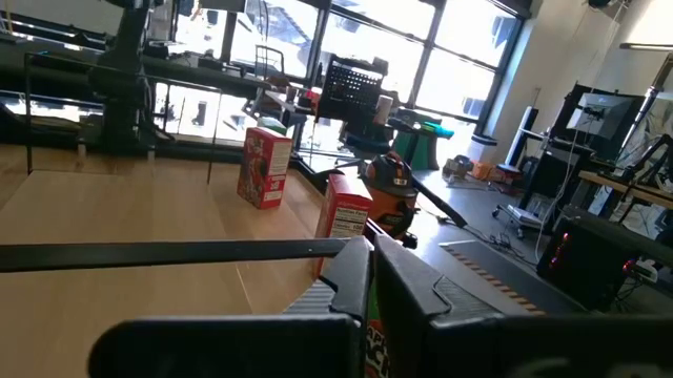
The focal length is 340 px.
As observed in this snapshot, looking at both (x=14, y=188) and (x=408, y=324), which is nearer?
(x=408, y=324)

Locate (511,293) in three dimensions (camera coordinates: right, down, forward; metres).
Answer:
(1.145, 0.694, 2.289)

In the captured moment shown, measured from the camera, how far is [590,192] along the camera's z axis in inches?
126.57

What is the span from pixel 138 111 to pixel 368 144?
10.609 ft

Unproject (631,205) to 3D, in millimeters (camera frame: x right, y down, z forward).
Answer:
(2568, 130, 2996)

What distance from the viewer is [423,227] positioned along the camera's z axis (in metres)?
3.036

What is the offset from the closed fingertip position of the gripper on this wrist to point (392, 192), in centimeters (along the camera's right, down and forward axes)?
(34.6, -0.4, 227.7)

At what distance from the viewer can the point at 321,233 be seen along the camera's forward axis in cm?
40.9

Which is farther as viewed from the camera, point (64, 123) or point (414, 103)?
point (414, 103)

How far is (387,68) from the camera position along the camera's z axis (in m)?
2.630

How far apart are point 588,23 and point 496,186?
8.079ft

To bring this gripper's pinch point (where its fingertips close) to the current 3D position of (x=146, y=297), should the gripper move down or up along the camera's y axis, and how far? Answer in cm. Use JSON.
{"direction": "down", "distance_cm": 6.5}

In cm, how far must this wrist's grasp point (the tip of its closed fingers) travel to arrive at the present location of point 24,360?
22.6

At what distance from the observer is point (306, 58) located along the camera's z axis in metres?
3.714

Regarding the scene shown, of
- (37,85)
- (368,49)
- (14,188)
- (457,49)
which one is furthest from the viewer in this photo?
(457,49)

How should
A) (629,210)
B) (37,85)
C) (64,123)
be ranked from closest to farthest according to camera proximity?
(64,123) → (37,85) → (629,210)

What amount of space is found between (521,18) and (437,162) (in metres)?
2.224

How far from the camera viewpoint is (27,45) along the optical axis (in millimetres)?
1002

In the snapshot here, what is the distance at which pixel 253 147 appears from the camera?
56.3 cm

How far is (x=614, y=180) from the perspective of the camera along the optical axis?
2.663 metres

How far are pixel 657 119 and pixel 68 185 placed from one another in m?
4.434

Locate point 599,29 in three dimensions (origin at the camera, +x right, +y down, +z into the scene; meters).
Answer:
(3.484, -2.173, 4.562)

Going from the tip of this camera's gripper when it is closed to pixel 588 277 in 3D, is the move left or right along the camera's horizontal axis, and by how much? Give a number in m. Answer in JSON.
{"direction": "right", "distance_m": 1.753}

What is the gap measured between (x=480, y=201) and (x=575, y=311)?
2.139 metres

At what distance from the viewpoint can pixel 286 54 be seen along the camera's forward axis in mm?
3609

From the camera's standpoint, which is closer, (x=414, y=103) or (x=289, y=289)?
(x=289, y=289)

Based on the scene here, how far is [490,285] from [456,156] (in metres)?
3.279
